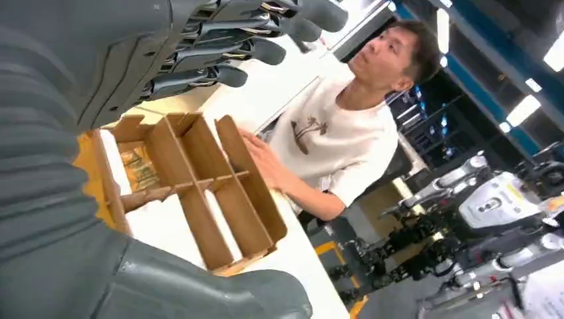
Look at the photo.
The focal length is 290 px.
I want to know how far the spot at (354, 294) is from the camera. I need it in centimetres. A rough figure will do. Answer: Estimated at 193 centimetres.
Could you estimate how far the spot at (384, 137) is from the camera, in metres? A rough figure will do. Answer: 0.89 metres or so.
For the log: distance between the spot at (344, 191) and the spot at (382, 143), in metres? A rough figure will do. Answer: Roughly 0.19 metres in a straight line.
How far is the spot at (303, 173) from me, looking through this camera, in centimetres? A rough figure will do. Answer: Close to 97 centimetres.
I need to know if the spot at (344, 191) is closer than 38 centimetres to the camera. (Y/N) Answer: N
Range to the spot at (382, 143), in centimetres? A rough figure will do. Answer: About 88 centimetres.
